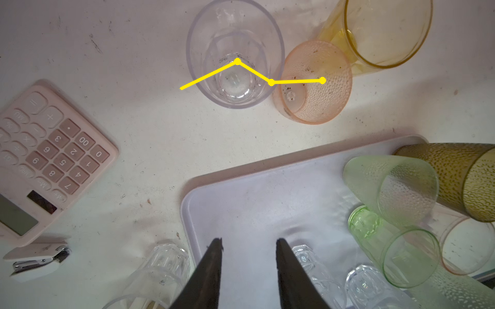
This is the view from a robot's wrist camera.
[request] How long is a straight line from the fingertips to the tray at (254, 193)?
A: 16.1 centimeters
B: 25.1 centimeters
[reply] A
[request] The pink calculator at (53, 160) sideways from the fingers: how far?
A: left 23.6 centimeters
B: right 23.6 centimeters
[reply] A
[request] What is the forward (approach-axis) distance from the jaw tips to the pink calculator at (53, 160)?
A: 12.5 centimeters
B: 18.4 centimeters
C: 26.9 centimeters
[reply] A
